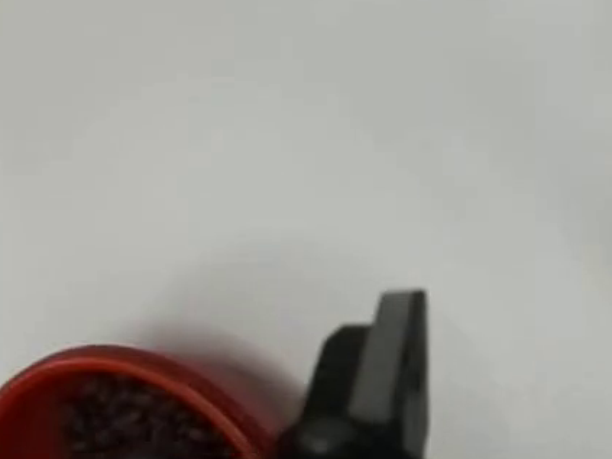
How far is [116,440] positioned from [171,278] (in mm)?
77

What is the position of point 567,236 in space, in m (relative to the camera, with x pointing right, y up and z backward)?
(0.104, -0.003, -0.414)

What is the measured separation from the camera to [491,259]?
0.43 metres

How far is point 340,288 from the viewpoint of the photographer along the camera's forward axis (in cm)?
47.3

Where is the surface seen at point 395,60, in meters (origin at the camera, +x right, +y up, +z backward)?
(0.037, 0.069, -0.432)

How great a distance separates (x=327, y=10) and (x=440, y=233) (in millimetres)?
103

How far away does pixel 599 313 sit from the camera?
0.42m

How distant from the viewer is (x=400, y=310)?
15.1 cm

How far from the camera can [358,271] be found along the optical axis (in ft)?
1.53

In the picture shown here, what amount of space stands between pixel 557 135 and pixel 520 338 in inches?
3.49

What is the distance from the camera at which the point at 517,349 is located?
17.27 inches

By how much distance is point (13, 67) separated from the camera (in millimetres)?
533

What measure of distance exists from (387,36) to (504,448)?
0.598 feet

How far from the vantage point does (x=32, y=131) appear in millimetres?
537

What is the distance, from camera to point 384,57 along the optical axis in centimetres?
43.5

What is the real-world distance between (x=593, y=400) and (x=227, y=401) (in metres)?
0.15

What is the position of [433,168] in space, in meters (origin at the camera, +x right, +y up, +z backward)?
(0.053, 0.025, -0.436)

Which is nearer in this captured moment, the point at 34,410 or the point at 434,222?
the point at 434,222
